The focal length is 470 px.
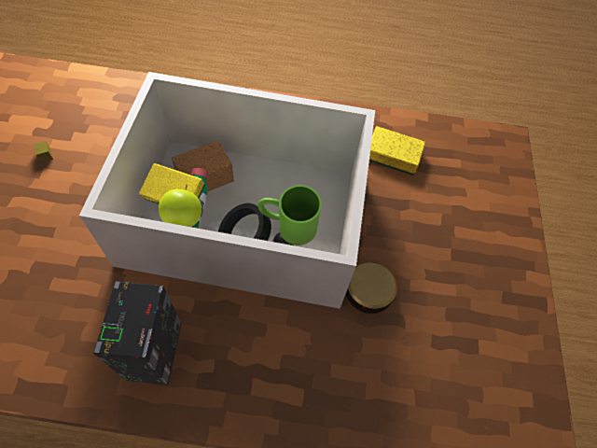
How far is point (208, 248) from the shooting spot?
2.273ft

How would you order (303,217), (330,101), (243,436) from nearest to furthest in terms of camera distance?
(243,436), (303,217), (330,101)

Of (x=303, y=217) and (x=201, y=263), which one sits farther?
(x=303, y=217)

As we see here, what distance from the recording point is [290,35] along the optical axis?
2358mm

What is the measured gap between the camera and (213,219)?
2.869 ft

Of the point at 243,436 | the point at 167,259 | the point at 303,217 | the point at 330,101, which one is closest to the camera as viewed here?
the point at 243,436

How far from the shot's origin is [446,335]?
2.595 ft

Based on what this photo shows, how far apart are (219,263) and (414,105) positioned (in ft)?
5.516

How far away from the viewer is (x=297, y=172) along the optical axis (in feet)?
3.087

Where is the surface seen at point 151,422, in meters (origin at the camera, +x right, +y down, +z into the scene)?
(-0.217, 0.293, 0.697)

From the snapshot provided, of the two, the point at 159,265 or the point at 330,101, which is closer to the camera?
the point at 159,265

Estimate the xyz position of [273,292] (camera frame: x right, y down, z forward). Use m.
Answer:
(-0.042, 0.115, 0.794)

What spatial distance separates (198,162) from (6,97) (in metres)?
0.479

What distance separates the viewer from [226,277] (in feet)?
2.541

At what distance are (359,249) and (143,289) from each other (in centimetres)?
39.7

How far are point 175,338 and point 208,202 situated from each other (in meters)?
0.269

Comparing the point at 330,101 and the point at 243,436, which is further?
the point at 330,101

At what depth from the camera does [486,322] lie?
0.807 m

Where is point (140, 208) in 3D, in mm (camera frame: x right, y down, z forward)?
(-289, -28, 862)

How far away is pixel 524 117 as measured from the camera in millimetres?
2163

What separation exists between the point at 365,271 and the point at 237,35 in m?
1.878

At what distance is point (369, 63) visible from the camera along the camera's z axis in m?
2.287

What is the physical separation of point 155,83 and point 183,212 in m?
0.272
